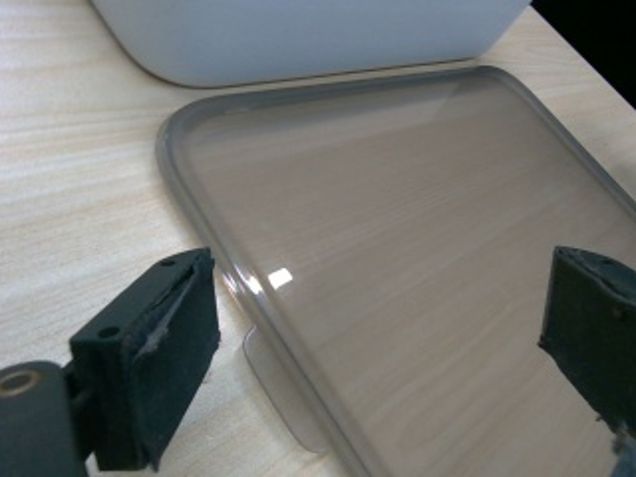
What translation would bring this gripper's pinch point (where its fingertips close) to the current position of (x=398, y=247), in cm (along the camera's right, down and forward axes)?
(1.9, -0.3, 8.3)

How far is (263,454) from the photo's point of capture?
127 mm

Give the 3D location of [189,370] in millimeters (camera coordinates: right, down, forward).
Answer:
(-25, 26, 85)

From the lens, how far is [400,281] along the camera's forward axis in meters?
0.185

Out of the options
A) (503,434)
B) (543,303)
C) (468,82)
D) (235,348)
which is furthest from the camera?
(468,82)

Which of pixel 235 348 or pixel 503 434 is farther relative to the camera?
pixel 503 434

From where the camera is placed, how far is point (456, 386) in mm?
166

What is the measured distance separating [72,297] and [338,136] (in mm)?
141

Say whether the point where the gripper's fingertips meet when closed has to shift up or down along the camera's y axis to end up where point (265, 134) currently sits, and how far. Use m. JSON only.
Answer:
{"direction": "up", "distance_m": 0.056}

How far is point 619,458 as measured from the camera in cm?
17.8

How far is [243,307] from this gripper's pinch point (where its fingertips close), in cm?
5.9

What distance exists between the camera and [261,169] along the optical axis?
7.38 inches

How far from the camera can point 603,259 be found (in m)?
0.082

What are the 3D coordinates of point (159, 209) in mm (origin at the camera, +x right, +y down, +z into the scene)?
(-56, -10, 159)

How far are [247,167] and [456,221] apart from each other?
11.1 cm

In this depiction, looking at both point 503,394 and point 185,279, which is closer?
point 185,279

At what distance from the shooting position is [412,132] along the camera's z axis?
0.825ft

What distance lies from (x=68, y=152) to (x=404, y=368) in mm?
144

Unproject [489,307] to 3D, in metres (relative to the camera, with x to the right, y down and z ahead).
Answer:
(0.081, 0.032, 0.197)

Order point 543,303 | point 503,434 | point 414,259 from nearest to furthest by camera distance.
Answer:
point 503,434 < point 414,259 < point 543,303

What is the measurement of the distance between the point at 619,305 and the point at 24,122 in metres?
0.183

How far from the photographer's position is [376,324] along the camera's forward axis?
0.550ft

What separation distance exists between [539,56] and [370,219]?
0.352m

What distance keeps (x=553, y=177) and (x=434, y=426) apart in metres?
0.220

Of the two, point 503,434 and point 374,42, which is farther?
point 374,42

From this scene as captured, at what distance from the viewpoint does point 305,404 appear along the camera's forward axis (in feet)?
0.459

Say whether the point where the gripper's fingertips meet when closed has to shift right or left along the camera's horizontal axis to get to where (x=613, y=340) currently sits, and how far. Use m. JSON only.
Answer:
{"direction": "right", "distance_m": 0.034}
